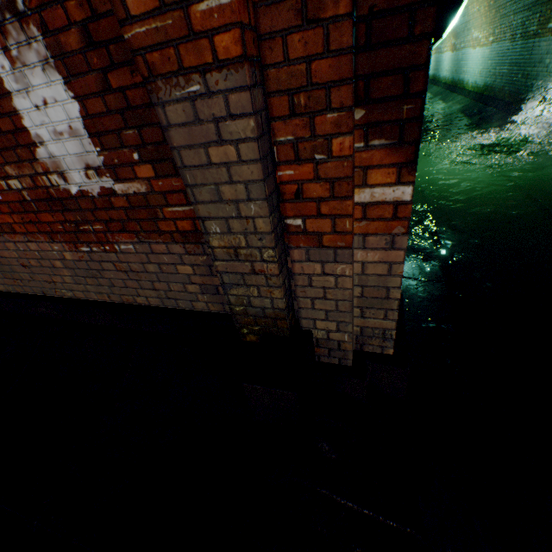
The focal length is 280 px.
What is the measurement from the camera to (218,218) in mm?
1515

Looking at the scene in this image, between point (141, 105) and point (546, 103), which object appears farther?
point (546, 103)

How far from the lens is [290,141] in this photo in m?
1.26

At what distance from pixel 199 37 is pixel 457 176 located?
23.4 ft

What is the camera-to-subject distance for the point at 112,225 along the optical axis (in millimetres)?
2061

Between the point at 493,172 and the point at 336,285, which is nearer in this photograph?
the point at 336,285

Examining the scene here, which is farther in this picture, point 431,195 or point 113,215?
point 431,195

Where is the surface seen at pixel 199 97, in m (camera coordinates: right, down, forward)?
(-0.32, -0.75, 1.16)

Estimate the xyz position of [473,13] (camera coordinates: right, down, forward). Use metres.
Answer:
(8.79, -11.72, 12.31)

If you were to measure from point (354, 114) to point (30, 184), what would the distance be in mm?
2326

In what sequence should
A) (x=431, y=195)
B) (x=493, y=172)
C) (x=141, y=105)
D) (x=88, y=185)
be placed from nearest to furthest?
(x=141, y=105) → (x=88, y=185) → (x=431, y=195) → (x=493, y=172)

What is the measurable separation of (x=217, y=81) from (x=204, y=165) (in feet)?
1.17

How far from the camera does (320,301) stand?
1774 millimetres

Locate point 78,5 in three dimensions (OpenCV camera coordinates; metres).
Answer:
(-0.92, -1.25, 1.28)

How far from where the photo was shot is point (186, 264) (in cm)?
207

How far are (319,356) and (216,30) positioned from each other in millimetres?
1941

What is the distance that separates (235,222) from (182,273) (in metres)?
0.87

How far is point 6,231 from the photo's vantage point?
2500 mm

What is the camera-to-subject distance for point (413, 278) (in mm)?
3430

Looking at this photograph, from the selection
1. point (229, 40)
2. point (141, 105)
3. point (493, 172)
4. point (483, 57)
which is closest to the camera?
point (229, 40)

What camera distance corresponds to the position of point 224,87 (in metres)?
1.11

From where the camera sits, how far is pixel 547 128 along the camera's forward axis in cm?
677

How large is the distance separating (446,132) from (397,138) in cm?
1140
